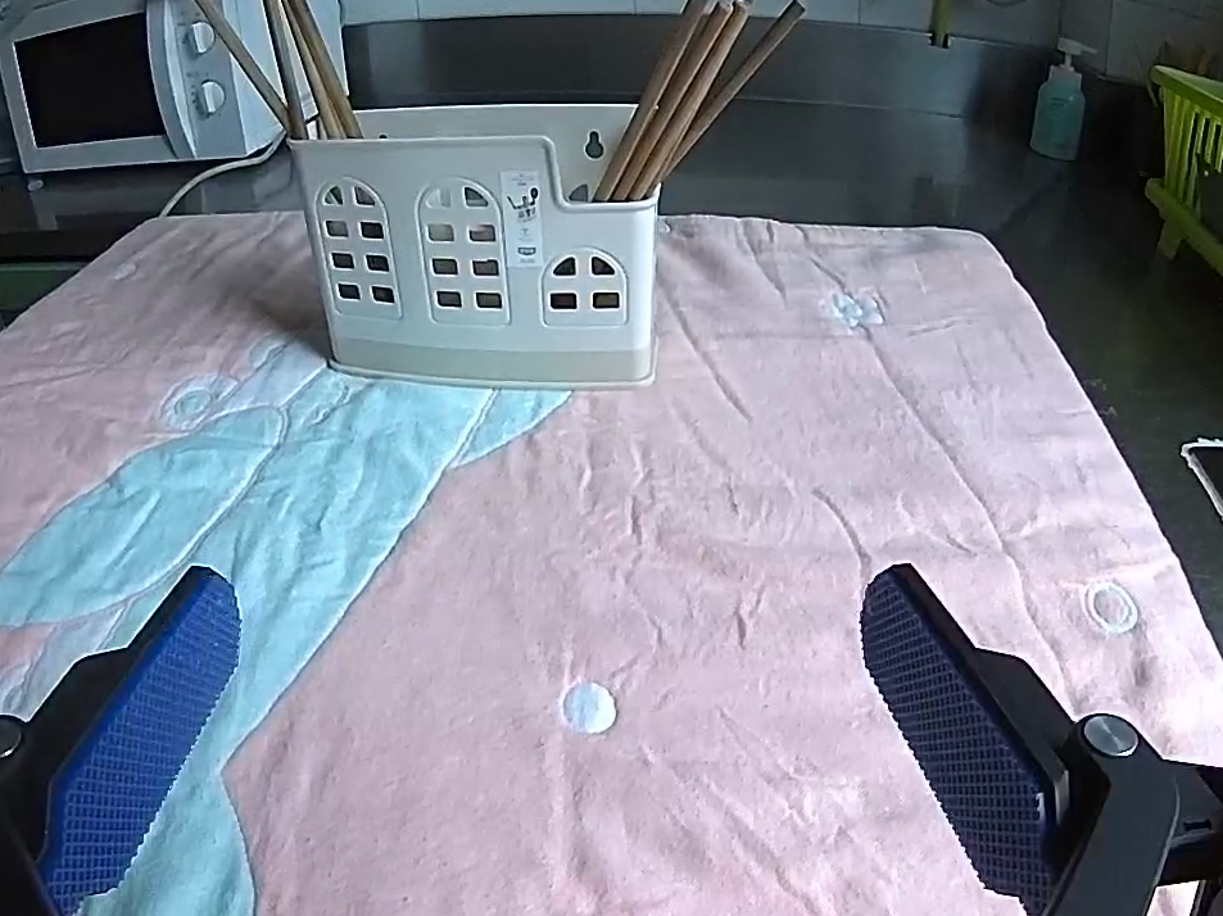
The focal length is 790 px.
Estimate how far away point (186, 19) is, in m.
0.815
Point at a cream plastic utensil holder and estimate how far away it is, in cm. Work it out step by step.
Position in the image: (457, 254)
Endpoints: (313, 251), (653, 243)
Span in the image = √((653 - 313)² + (251 - 243)²) = 340 px
Physical span ≈ 18.9 cm
Distance from the camera = focal length × physical span / span in the image = 790 × 18.9 / 340 = 43.9 cm
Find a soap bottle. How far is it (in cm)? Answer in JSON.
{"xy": [1056, 127], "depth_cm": 85.4}
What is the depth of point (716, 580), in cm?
31.6
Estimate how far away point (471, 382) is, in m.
0.451
